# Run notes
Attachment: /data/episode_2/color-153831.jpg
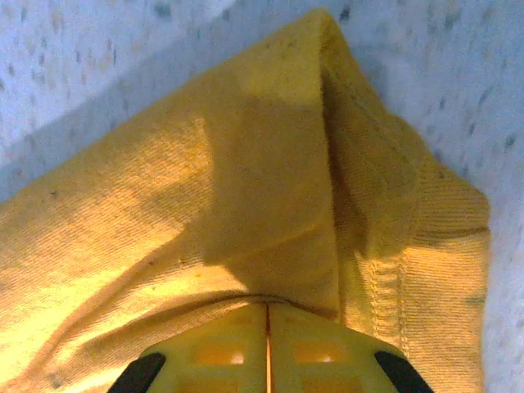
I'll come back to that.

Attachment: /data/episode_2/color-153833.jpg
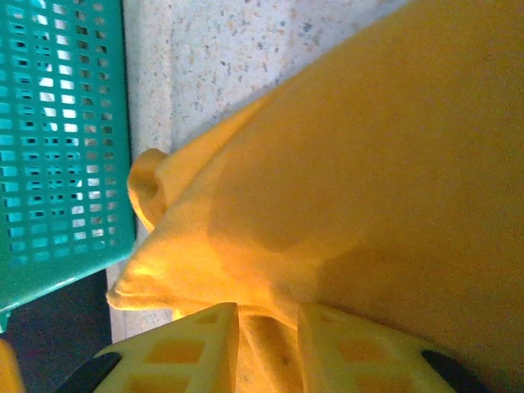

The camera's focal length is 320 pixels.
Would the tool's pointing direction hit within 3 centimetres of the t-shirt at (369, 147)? no
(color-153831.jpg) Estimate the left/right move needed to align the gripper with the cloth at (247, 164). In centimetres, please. left by 0.6 centimetres
